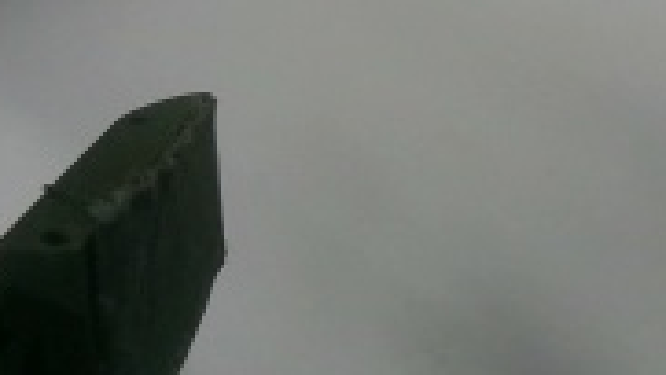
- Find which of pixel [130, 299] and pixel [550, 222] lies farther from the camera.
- pixel [550, 222]
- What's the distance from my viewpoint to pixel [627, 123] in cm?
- 15.9 cm
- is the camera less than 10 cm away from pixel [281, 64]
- nope
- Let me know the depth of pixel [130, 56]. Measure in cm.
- 17.6 cm
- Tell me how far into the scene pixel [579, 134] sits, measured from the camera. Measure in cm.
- 15.9 cm
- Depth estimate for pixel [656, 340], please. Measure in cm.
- 13.8 cm
